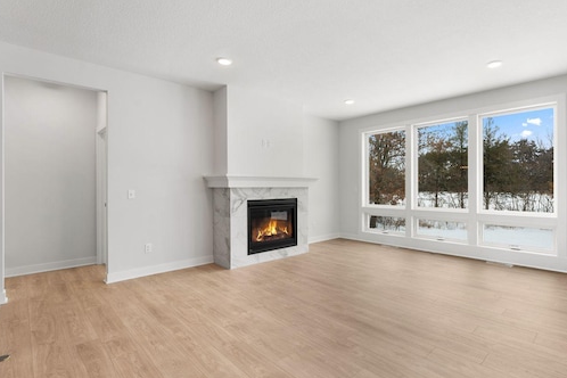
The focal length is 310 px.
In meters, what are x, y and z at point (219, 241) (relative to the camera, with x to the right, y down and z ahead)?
(-0.96, 0.81, 4.84)

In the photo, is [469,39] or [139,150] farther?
[139,150]

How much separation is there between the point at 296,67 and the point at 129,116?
2.27 m

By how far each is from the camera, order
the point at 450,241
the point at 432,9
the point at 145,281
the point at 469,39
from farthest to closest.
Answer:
the point at 450,241 → the point at 145,281 → the point at 469,39 → the point at 432,9

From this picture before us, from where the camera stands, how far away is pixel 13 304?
3.37 meters

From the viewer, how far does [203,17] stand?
278cm

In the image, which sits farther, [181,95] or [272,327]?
[181,95]

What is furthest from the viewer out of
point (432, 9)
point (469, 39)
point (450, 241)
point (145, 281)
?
point (450, 241)

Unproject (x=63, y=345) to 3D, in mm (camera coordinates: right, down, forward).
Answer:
(-1625, 1166, 2471)

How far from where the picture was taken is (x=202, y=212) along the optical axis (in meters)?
4.88

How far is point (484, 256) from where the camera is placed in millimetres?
4574

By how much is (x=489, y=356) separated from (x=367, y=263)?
102 inches

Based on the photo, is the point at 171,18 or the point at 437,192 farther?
the point at 437,192

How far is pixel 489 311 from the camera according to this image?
2714mm

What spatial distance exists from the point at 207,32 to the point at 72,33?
130 cm

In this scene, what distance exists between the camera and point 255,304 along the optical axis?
10.3ft

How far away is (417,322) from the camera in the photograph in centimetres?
256

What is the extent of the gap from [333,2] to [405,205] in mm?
4203

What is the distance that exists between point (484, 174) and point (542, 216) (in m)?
0.99

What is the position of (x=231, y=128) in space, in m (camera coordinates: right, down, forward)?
(-0.75, -0.92, 4.72)

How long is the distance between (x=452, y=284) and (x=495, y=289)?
0.44 m

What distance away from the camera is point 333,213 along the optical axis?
6.87 meters

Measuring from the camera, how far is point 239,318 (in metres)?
2.83
